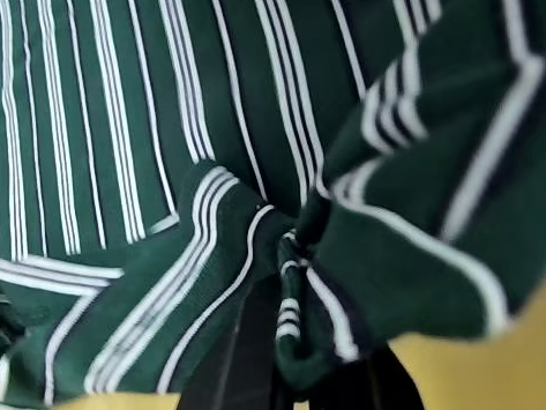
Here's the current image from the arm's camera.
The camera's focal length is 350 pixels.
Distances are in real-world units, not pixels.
dist pixel x=491, y=283 to pixel x=116, y=315 = 11 cm
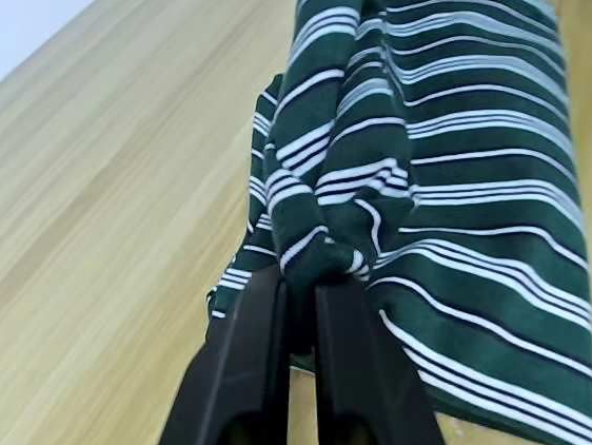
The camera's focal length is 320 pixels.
dist pixel x=441, y=181 to pixel x=121, y=287 = 21 cm
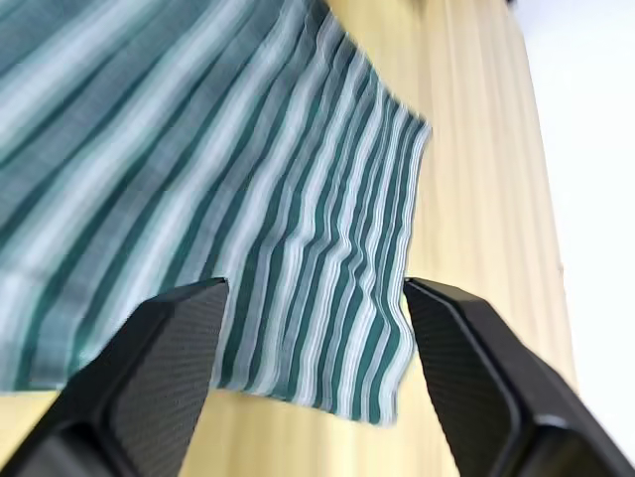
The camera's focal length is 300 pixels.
dist pixel x=124, y=174 to pixel x=203, y=245 = 5 cm
